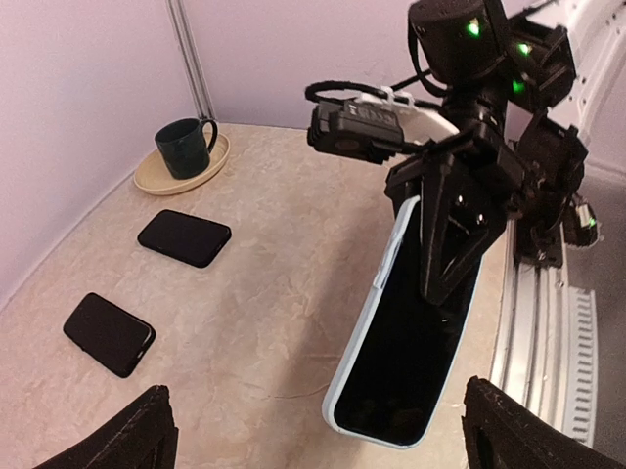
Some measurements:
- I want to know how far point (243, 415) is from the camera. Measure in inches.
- ~11.8 inches.
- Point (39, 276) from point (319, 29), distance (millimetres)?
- ~695 millimetres.
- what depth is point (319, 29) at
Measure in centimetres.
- ~59.3 centimetres.
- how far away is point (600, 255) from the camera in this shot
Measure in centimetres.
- ~36.1 centimetres.
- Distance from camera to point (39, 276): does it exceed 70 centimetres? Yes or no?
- No.
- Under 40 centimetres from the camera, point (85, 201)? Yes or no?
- No.
